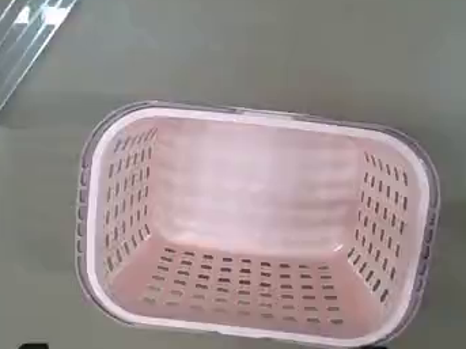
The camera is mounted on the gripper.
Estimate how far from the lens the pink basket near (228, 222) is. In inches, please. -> 24.3 in from the camera.
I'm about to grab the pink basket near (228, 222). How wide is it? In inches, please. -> Something like 7.7 in.
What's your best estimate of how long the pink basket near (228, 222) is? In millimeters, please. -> 296 mm.
